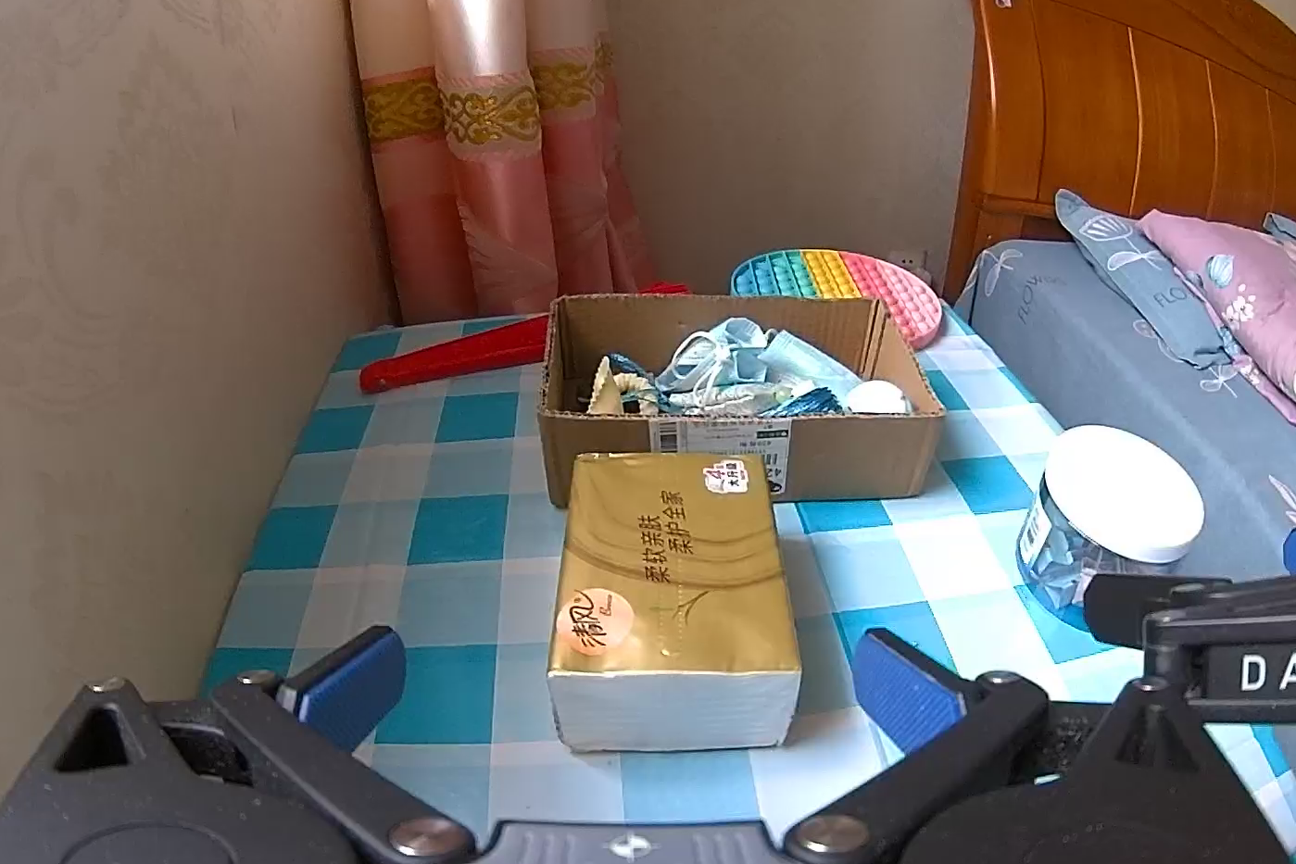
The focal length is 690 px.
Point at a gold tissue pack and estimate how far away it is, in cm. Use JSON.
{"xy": [675, 635], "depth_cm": 25.2}
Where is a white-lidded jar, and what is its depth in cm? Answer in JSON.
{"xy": [1118, 506], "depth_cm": 27.8}
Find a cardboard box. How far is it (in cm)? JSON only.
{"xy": [846, 456], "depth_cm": 36.9}
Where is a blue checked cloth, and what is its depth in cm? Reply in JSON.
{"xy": [413, 514], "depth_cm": 39.8}
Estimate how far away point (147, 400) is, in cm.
27.8
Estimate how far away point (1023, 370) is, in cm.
95.4
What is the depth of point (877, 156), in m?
1.124
